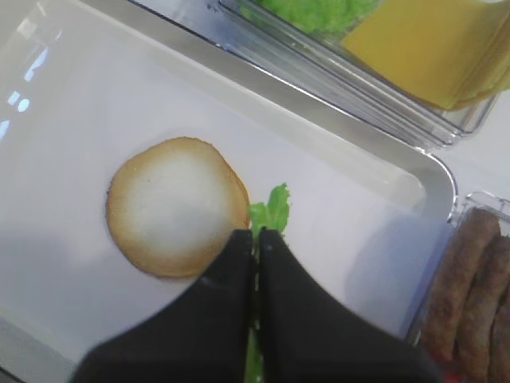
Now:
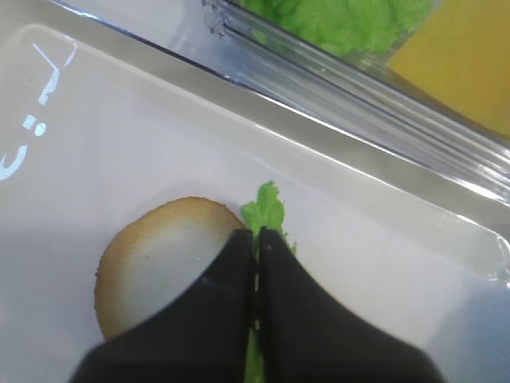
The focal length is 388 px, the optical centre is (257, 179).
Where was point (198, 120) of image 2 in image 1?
[191, 79]
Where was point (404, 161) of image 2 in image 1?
[350, 117]
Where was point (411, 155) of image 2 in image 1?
[355, 113]
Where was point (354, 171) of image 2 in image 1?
[313, 126]
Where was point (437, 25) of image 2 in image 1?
[381, 16]
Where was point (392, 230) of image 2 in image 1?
[339, 172]
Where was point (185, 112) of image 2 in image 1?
[181, 72]
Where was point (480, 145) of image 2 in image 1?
[401, 104]
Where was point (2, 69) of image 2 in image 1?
[27, 27]
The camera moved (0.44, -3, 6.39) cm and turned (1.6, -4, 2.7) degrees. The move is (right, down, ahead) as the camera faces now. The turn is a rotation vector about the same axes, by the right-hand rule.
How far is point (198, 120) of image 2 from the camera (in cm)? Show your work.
In image 1: (191, 79)
Lens distortion: small
With the camera's turn undone = (191, 79) rotated by (-1.6, 4, -2.7) degrees = (215, 94)
Shift in y = 94 - 120 = -26 px
Pixels from centre = 94 - 179 = -85 px
Depth = (focal length * move down - pixels from centre * move ahead) / shift = (388 * (-3) - (-85) * 6.39) / (-26) = (-1164 - (-543.15)) / (-26) = -620.85 / (-26) = 23.9 cm
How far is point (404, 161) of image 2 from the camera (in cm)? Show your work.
In image 1: (350, 117)
Lens distortion: small
With the camera's turn undone = (350, 117) rotated by (-1.6, 4, -2.7) degrees = (376, 122)
Shift in y = 122 - 161 = -39 px
Pixels from centre = 122 - 179 = -57 px
Depth = (focal length * move down - pixels from centre * move ahead) / shift = (388 * (-3) - (-57) * 6.39) / (-39) = (-1164 - (-364.23)) / (-39) = -799.77 / (-39) = 20.5 cm
